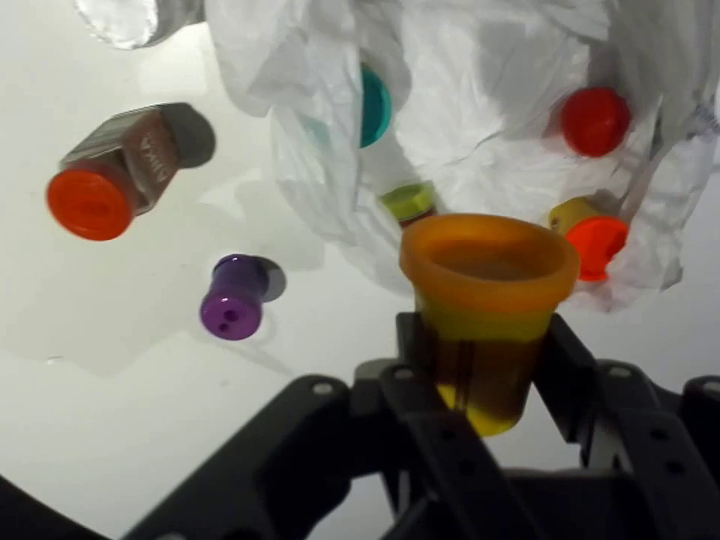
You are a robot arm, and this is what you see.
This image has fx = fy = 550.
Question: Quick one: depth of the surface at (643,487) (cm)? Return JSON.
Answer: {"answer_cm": 8.3}

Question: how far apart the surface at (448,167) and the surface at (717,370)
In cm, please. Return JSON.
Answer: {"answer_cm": 36.4}

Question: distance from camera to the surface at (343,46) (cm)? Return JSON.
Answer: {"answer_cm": 27.4}

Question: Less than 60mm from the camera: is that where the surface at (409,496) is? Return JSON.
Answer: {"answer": false}

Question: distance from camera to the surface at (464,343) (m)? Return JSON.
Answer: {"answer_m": 0.141}

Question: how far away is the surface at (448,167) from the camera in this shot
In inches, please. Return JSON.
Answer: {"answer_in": 15.8}

